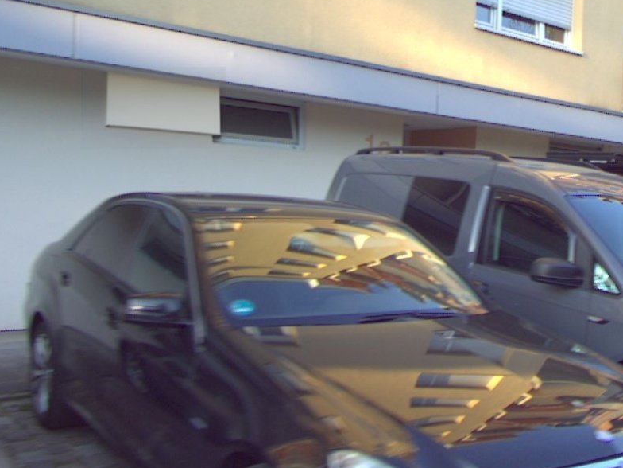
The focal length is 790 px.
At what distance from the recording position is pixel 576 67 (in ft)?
40.4

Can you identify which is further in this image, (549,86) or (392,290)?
(549,86)

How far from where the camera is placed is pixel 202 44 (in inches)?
320

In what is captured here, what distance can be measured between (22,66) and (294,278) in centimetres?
470

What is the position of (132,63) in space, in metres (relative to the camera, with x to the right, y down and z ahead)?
(-1.66, -1.55, 7.76)

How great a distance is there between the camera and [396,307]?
362 cm

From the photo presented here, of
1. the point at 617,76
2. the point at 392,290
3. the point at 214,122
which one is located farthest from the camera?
the point at 617,76

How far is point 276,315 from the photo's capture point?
11.1 feet

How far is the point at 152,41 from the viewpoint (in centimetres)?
785

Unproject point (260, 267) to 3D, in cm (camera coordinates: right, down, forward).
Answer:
(-35, 22, 564)

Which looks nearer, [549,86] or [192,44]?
[192,44]

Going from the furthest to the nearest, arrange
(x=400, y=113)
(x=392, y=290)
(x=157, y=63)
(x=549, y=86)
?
(x=549, y=86), (x=400, y=113), (x=157, y=63), (x=392, y=290)

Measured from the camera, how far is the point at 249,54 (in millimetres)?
8410

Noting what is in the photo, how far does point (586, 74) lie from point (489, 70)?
229cm

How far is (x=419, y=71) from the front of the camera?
34.4 feet

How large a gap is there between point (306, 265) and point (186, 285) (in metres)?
0.77

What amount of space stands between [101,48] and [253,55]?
1.57m

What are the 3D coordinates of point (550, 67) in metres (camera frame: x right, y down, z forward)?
(3.74, -2.51, 11.99)

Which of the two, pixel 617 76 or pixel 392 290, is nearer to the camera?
pixel 392 290

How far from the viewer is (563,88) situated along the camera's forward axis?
12153 mm

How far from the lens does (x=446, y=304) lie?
397 centimetres

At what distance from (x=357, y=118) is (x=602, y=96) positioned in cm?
507

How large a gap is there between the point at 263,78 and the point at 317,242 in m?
4.77
